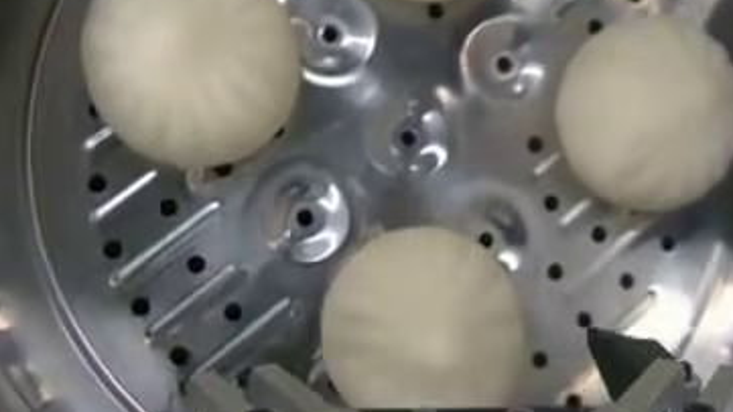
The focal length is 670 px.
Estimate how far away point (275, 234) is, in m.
0.255
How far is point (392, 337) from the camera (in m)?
0.228
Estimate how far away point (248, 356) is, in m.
0.250
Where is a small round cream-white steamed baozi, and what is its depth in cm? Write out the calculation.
Location: (191, 67)
Edges: (82, 58), (299, 58)
Size in the image = 299 - 82 = 217 px
Actual size ≈ 6.9 cm
Depth = focal length * actual size / size in the image = 670 * 6.9 / 217 = 21.3 cm
